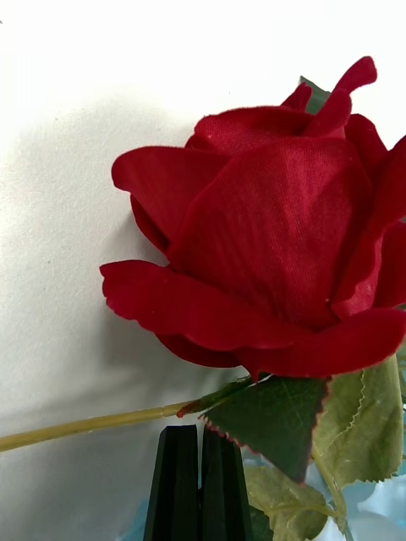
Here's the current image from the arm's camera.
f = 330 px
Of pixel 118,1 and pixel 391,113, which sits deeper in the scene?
Pixel 391,113 sits farther back.
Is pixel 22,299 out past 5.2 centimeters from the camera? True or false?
true
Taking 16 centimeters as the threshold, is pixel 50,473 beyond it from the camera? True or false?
false
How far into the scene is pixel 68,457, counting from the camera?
About 9.9 centimeters from the camera.
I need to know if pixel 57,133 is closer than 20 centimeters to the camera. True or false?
true
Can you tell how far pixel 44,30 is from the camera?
Estimated at 9.7 centimeters.
